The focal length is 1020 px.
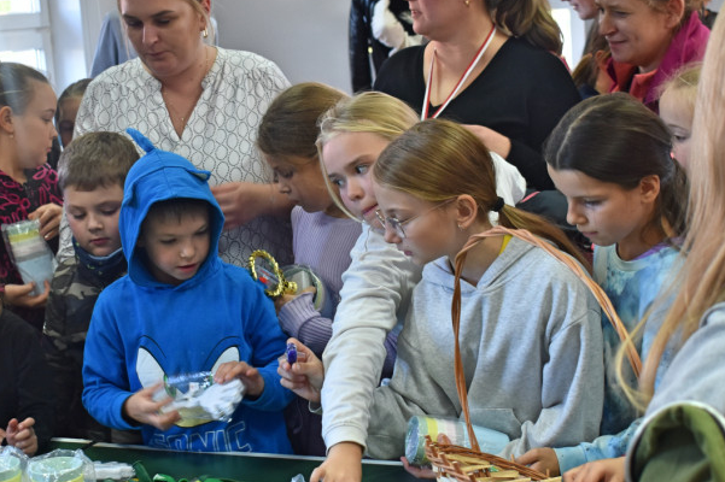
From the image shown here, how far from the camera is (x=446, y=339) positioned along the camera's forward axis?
1.82 metres

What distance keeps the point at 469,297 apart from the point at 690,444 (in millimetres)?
992

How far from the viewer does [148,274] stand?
215 centimetres

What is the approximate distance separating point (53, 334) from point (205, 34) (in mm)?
864

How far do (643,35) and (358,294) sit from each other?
1138 millimetres

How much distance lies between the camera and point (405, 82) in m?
2.59

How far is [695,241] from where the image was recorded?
2.89 ft

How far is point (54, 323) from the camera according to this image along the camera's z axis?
7.80 feet

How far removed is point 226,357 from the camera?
208cm

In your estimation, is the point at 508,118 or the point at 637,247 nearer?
the point at 637,247

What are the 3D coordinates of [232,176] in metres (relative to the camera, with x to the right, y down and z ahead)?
(-0.33, -0.16, 2.54)

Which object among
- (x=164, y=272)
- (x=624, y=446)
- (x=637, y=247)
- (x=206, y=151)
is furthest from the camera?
(x=206, y=151)

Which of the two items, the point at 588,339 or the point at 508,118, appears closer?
the point at 588,339

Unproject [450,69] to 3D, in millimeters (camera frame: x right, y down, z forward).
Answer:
(212, -416, 2509)

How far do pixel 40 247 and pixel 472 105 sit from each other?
118 cm

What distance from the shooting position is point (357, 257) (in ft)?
6.64

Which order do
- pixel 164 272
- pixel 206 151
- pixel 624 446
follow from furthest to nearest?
1. pixel 206 151
2. pixel 164 272
3. pixel 624 446

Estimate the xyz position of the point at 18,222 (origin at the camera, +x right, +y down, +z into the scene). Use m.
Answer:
(-0.91, -0.05, 2.66)

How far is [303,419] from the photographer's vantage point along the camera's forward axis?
2.22 metres

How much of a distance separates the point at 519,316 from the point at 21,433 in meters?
1.02

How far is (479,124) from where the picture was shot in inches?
95.2

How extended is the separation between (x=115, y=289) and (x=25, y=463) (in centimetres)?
61
